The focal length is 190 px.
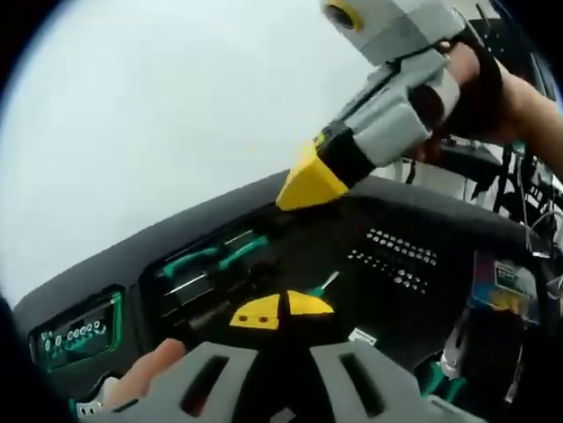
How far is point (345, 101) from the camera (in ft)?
1.842

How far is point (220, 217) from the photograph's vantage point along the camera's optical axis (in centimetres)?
27.3

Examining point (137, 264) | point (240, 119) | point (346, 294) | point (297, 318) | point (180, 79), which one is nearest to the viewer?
point (297, 318)

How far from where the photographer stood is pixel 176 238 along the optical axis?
0.238 meters

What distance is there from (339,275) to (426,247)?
0.094 metres

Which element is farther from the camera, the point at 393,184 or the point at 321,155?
the point at 393,184

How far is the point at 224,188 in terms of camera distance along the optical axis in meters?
0.423

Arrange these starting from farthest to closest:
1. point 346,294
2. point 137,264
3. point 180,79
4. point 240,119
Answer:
point 240,119 → point 180,79 → point 137,264 → point 346,294

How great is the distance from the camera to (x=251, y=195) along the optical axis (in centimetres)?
35.0

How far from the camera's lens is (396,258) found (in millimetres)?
139

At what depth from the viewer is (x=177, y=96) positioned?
29.1 cm

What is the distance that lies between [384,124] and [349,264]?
0.376 ft

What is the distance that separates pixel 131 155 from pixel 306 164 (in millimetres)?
363

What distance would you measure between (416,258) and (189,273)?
20.8cm

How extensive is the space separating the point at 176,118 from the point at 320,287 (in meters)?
0.384

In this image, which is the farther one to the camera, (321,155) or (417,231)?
(417,231)

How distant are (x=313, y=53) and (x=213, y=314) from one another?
649 mm

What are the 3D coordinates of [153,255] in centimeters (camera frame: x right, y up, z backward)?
(-16.6, -5.7, -20.2)

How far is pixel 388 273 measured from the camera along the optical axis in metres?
0.127

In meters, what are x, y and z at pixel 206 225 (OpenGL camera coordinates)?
(-0.106, -0.020, -0.255)

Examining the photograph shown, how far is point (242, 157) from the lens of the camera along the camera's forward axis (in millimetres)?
428

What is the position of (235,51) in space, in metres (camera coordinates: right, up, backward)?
(-0.109, 0.367, -0.316)

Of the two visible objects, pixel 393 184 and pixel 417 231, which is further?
pixel 393 184
